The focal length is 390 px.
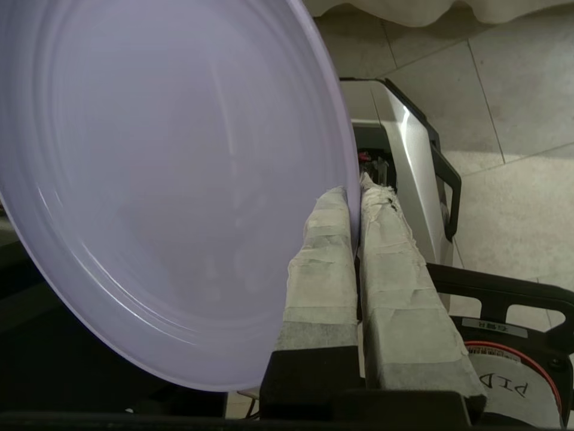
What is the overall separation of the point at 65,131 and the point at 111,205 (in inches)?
1.63

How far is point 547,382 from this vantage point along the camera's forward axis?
20.9cm

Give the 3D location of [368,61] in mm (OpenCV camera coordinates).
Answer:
(225, -421, 1044)

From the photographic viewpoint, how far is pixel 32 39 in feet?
0.595

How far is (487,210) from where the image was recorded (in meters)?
1.024

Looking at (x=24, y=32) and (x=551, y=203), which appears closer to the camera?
(x=24, y=32)

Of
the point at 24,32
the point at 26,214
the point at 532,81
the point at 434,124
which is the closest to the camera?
the point at 24,32

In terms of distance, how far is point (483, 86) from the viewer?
0.935 meters

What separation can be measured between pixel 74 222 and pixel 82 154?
0.039 m

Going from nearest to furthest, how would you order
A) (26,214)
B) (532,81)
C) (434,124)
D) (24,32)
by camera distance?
(24,32), (26,214), (532,81), (434,124)

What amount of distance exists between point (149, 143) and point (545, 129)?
1.020 meters

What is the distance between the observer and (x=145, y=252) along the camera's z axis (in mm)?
209

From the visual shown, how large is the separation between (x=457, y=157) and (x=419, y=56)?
11.22 inches

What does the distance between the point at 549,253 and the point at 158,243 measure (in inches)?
43.56

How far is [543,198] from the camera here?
950mm

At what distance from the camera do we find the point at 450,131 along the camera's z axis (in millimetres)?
1004

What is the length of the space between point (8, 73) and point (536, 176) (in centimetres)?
107.7

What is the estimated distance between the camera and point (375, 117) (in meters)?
0.831

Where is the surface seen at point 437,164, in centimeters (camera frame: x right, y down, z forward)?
(33.4, -11.2, 82.9)

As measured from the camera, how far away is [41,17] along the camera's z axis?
6.96 inches

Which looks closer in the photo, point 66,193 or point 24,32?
point 24,32

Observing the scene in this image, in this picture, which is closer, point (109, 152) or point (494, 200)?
point (109, 152)

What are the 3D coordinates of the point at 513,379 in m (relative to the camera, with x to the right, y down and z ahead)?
(0.123, 0.089, 0.197)
